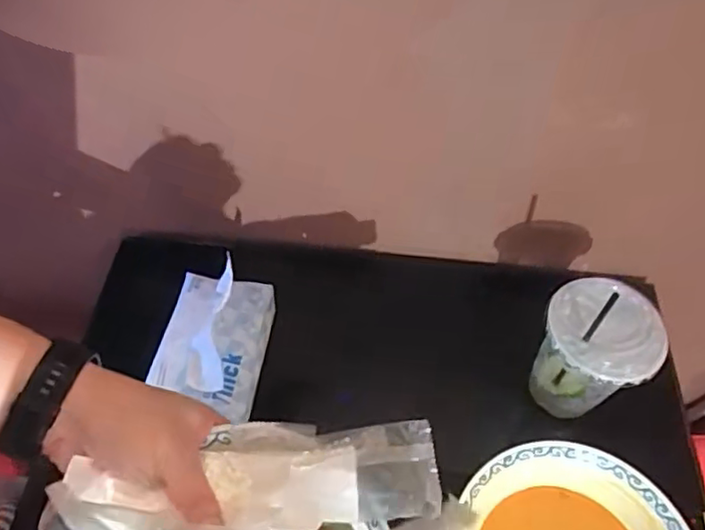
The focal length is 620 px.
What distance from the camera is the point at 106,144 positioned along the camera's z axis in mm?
591

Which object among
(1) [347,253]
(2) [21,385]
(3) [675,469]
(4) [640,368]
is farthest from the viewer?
(1) [347,253]

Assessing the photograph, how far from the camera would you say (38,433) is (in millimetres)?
364

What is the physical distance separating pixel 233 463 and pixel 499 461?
0.219 meters

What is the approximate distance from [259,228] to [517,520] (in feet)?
1.265

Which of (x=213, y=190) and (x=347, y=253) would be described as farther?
(x=347, y=253)

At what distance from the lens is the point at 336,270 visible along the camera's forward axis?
0.734m

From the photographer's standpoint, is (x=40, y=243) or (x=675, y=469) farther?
(x=40, y=243)

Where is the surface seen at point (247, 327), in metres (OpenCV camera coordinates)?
(-0.097, 0.057, 0.574)

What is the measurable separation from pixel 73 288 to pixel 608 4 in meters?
0.742

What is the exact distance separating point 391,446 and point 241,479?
0.095 meters

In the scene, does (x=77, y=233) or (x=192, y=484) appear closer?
(x=192, y=484)

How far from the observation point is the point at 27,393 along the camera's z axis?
0.353m

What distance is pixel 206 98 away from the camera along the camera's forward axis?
54.1 cm

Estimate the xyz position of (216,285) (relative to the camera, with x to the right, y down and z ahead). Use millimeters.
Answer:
(-128, 19, 583)

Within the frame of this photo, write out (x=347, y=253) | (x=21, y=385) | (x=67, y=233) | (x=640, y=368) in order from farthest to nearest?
(x=67, y=233), (x=347, y=253), (x=640, y=368), (x=21, y=385)

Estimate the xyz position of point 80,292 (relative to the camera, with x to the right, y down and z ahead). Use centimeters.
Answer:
(-38.0, 3.8, 86.9)

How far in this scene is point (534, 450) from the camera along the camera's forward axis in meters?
0.500

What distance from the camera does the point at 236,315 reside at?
578 mm

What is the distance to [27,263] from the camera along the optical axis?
0.845m

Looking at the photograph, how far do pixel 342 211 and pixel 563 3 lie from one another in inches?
11.32

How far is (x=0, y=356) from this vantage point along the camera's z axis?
356mm

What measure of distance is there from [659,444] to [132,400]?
0.507 meters
